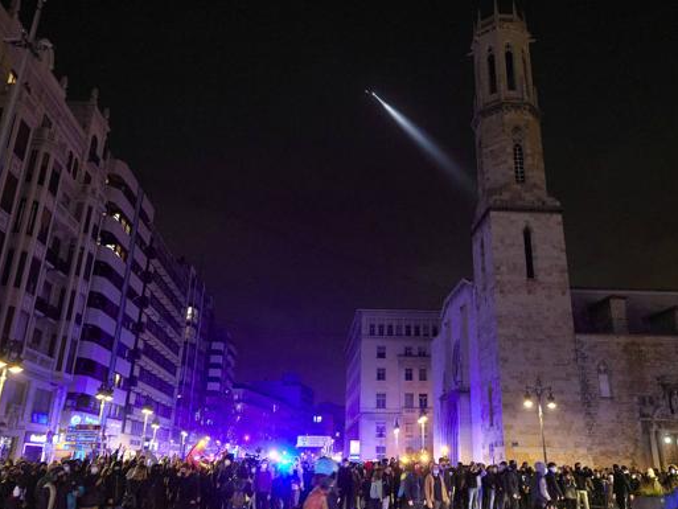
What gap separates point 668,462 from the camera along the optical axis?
33885mm

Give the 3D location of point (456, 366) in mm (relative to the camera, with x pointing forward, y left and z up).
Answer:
(51556, -11180, -10639)

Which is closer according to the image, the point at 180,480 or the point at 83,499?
the point at 83,499

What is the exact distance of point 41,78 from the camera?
108 feet

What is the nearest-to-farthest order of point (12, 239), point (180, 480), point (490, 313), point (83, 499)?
point (83, 499) < point (180, 480) < point (12, 239) < point (490, 313)

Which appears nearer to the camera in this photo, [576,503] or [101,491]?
[101,491]

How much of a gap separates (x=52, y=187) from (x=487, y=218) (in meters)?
28.7

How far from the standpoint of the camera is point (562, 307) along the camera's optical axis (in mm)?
35953

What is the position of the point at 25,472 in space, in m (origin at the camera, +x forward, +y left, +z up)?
(16.76, 9.27, -6.47)

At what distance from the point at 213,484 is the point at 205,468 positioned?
1.40m

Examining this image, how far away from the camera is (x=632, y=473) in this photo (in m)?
25.6

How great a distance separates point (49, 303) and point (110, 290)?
9899 millimetres

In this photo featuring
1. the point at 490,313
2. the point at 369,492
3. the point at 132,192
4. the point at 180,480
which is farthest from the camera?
the point at 132,192

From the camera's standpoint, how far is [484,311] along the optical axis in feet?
127

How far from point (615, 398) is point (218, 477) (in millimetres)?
26650

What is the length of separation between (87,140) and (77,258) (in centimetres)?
849

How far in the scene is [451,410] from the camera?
4910 centimetres

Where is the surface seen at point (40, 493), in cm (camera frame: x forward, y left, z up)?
(1456, 769, -618)

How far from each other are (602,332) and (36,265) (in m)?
37.2

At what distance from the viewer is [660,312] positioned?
1627 inches

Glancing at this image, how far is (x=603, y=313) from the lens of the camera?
40.2 meters

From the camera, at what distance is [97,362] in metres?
42.7

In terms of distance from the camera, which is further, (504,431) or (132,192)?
(132,192)
